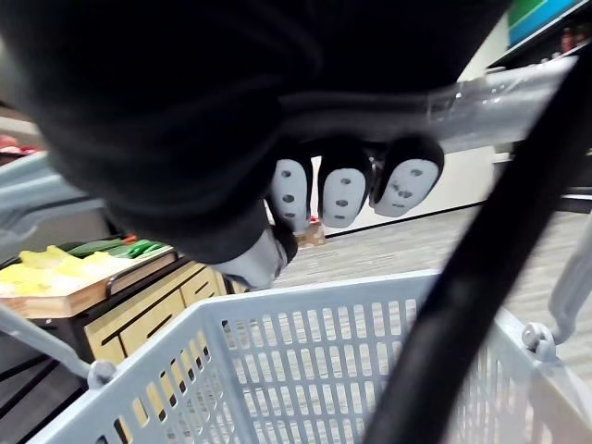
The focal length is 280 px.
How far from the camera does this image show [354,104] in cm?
6.9

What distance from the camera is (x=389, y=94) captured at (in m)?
0.07

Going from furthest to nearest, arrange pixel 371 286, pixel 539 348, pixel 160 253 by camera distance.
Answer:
pixel 160 253, pixel 371 286, pixel 539 348

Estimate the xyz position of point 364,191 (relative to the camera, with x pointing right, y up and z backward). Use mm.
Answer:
(23, 13, -86)

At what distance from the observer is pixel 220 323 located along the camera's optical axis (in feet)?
0.99

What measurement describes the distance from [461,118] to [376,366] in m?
0.27

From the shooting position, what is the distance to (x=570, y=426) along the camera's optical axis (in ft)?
0.37

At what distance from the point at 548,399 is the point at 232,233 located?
0.16 meters

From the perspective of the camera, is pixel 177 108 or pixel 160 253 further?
pixel 160 253

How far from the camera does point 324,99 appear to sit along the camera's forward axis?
6.8 cm

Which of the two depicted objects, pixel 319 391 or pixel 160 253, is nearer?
pixel 319 391

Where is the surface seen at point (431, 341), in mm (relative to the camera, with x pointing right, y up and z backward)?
(25, -19, -50)

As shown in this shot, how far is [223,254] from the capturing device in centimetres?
8.0

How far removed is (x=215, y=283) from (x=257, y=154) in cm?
153.0

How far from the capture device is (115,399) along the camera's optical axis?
187 mm

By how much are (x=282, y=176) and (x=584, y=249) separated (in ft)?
0.50

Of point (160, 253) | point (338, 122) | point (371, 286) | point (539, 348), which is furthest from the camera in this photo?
point (160, 253)

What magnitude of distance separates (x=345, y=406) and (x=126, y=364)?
21.6 cm

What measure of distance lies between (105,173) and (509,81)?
93 millimetres

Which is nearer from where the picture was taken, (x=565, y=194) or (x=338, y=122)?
(x=565, y=194)

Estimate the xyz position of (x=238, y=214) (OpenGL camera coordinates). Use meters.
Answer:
(-0.013, 0.005, -0.072)

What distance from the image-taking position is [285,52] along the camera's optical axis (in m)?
0.05

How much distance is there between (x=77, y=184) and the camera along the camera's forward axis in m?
0.06
